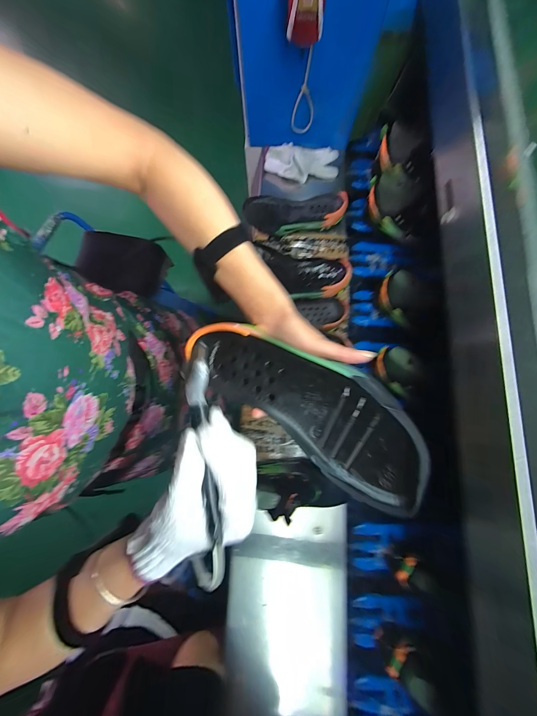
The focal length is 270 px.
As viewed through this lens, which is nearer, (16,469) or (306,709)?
(16,469)

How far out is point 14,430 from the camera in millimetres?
174

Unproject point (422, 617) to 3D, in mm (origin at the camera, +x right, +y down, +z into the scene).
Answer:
(312, 527, 547)

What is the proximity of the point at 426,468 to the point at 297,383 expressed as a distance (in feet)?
0.450

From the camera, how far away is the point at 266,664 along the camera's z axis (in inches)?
32.45

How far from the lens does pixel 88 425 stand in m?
0.239

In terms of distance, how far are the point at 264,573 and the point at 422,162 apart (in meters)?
1.515

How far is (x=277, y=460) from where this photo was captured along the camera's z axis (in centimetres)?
59.6

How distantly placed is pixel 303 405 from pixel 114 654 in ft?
2.383

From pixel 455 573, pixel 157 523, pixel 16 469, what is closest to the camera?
pixel 16 469

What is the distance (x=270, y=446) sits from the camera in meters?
0.602

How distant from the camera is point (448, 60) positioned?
484 millimetres

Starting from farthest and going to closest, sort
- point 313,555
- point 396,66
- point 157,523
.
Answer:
point 313,555 → point 396,66 → point 157,523

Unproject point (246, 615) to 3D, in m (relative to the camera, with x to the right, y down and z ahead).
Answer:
(-0.083, 0.947, 0.991)

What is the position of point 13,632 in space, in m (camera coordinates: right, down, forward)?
(-0.248, 0.268, 0.262)

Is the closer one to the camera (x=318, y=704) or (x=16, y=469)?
(x=16, y=469)

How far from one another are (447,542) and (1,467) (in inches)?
27.88

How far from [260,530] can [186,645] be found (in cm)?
52.0

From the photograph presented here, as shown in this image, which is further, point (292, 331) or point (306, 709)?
point (306, 709)

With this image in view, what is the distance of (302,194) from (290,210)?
0.129 metres

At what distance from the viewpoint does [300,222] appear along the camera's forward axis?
0.678m

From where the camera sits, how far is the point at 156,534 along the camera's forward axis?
0.228 m

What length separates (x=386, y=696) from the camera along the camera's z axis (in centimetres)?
55.3
